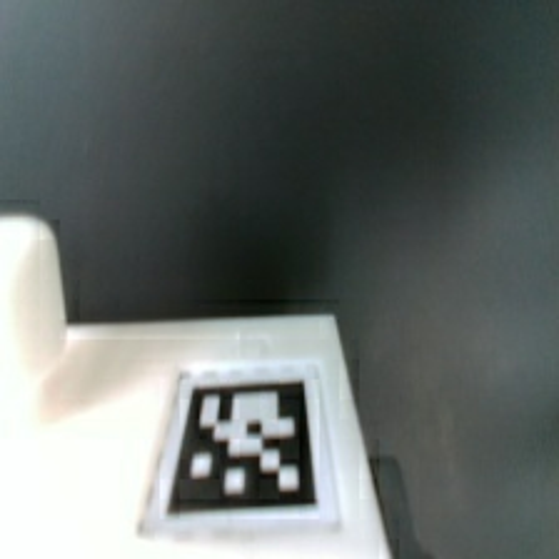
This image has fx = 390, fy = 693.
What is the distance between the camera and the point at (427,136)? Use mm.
103 millimeters.

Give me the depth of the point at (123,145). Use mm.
101 millimeters.

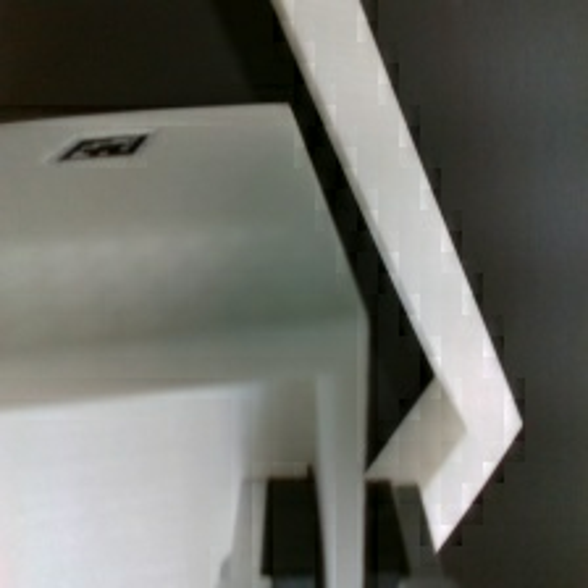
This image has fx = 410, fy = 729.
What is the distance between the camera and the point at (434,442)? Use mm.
192 millimeters.

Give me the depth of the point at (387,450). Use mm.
207 millimeters.

